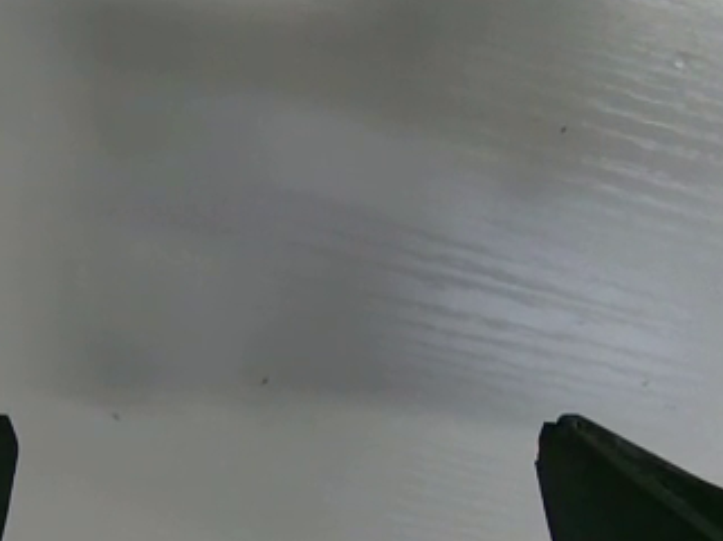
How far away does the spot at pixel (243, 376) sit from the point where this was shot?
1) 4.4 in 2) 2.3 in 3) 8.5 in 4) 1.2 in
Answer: 3)
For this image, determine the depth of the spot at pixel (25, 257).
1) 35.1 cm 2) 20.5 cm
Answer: 2)
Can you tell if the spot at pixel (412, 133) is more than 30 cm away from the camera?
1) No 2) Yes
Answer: 1)
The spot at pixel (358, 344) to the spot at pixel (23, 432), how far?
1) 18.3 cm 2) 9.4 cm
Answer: 2)
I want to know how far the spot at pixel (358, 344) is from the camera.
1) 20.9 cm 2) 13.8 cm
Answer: 1)
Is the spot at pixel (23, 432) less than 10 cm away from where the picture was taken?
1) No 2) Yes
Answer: 1)
